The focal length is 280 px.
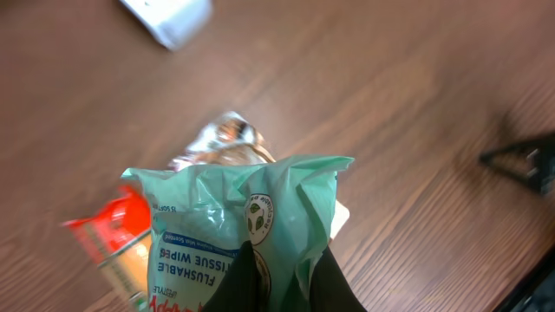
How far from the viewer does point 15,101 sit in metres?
0.36

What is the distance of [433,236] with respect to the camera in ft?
1.34

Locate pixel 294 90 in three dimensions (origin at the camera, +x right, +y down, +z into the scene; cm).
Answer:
(2.3, -9.6, 40.6)

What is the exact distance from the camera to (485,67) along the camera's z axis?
44.8cm

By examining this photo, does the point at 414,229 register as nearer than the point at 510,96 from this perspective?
Yes

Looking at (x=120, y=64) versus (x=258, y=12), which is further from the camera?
(x=258, y=12)

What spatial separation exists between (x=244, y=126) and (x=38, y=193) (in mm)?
273

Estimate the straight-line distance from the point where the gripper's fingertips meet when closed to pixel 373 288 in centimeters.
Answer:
35.7

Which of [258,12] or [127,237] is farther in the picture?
[258,12]

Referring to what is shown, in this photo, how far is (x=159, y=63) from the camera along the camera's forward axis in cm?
38.7

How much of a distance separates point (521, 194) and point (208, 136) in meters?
0.48

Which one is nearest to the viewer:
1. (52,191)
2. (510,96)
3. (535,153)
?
(535,153)

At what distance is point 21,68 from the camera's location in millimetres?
365

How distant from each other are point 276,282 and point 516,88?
1.843 feet

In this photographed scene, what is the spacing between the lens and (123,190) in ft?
1.20

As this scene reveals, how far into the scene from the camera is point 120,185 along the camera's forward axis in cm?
36.5

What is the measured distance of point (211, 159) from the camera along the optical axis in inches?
14.14

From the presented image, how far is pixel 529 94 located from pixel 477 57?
10.6 centimetres

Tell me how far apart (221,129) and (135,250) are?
0.577 ft

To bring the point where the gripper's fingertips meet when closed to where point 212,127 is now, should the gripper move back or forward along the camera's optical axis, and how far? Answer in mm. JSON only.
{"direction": "forward", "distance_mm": 266}

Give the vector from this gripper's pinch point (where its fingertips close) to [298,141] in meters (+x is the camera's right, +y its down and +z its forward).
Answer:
(0.029, -0.055, 0.304)

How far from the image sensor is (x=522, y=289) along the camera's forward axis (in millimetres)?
410

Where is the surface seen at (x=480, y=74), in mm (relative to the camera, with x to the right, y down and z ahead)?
(323, -133, 445)

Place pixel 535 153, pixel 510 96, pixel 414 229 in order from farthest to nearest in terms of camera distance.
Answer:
pixel 510 96 > pixel 414 229 > pixel 535 153

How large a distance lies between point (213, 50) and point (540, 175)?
1.415ft

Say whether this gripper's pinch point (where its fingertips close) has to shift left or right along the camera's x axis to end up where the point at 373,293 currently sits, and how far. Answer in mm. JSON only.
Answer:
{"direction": "right", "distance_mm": 133}

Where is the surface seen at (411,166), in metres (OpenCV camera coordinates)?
(0.197, 0.015, 0.416)
